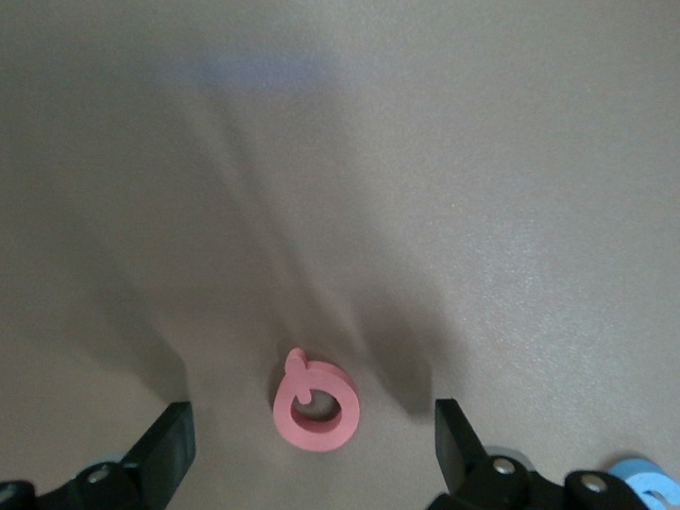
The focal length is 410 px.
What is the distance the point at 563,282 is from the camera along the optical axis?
14.7cm

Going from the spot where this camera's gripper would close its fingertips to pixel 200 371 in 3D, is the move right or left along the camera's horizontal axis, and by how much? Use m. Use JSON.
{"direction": "left", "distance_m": 0.044}

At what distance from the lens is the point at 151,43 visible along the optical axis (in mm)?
140

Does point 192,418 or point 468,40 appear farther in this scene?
point 192,418

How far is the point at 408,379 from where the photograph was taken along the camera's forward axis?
0.155 meters

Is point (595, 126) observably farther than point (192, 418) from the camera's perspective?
No

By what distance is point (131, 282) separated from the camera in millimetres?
154

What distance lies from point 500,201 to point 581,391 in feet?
0.257

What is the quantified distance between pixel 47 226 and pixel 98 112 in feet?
0.155

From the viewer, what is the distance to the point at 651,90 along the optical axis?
13.6 cm

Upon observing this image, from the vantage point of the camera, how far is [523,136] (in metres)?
0.140

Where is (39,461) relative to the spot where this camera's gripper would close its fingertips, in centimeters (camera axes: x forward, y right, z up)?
(0.4, -11.3, -2.5)

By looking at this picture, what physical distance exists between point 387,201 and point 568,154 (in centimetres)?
6.4

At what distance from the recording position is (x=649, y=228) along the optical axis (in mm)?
143

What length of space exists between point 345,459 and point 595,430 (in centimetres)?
9.6

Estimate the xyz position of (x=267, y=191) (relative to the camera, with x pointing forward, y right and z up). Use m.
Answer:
(0.146, -0.027, 0.023)

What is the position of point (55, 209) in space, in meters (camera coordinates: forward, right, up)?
(0.151, -0.106, 0.017)

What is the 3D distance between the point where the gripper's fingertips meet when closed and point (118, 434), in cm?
8.0

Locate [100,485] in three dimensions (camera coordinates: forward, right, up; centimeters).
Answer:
(9.9, -5.9, -5.6)

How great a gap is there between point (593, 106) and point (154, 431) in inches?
6.97

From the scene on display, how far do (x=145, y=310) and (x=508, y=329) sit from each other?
0.446 feet

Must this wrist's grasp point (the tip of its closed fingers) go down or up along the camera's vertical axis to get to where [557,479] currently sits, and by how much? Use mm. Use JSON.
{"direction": "down", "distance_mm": 27}

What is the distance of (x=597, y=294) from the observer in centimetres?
14.7

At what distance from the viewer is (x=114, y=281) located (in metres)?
0.154
